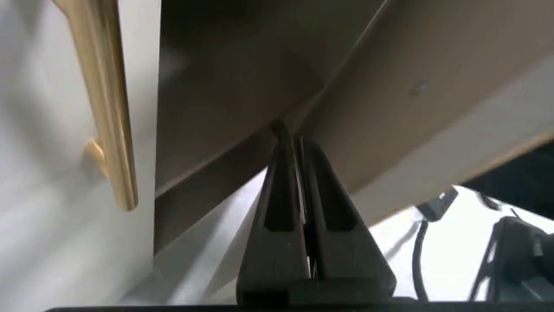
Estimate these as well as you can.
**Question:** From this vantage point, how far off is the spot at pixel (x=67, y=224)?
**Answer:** 19.0 cm.

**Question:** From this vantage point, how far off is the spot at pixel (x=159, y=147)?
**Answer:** 34.1 cm.

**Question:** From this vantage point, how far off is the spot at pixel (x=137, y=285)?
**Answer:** 58.7 cm.

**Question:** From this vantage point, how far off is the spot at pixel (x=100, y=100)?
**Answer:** 9.7 cm.

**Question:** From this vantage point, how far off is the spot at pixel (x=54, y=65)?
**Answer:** 10.1 cm.

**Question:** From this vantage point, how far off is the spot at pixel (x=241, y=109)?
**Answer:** 42.1 cm.

